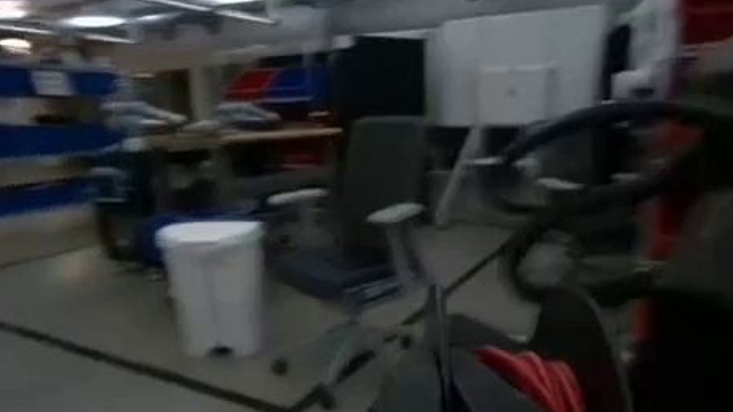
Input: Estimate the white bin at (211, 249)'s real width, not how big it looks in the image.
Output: 40.8 cm
